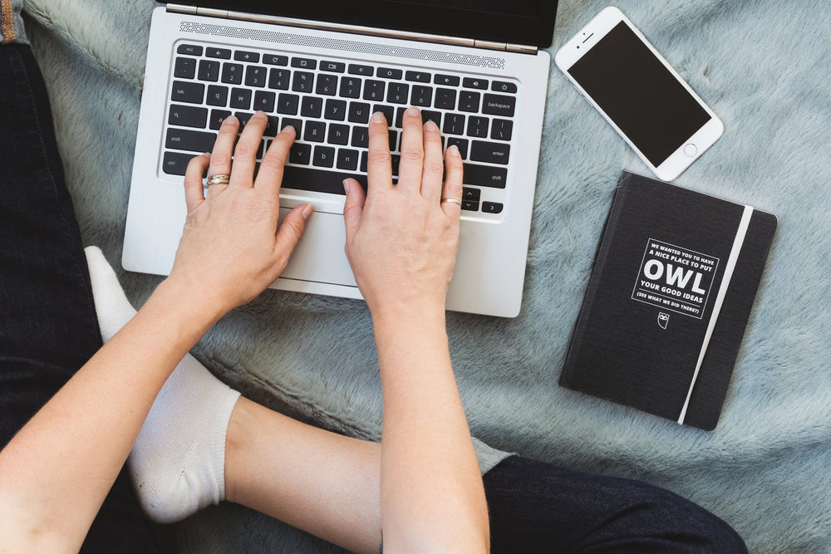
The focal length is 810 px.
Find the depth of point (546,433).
67.2 cm
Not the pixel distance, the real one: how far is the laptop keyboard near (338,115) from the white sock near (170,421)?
28.4 cm
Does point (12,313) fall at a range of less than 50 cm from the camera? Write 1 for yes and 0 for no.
0
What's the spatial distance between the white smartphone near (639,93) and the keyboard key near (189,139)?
35.9 cm
